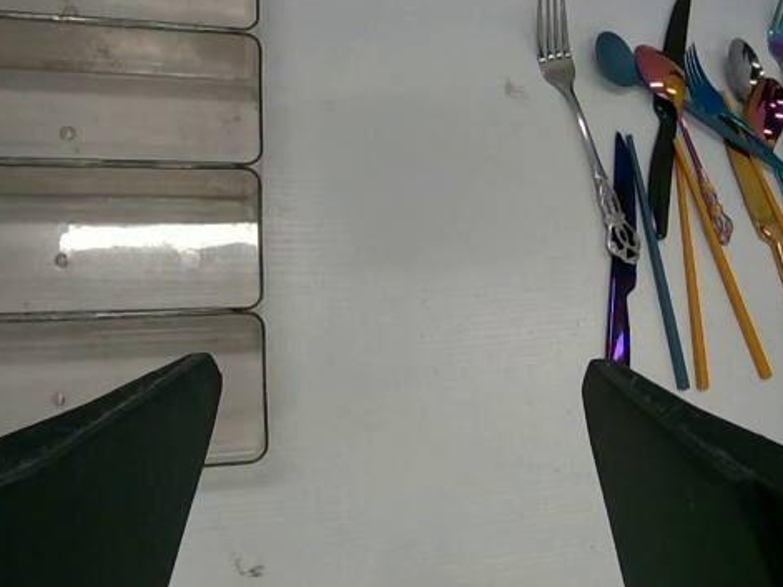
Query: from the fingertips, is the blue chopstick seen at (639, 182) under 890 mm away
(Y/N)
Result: Y
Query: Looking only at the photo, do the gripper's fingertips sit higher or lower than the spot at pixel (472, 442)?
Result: higher
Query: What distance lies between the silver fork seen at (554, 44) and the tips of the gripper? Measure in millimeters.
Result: 392 mm
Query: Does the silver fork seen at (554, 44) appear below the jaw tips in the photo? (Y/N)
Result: N
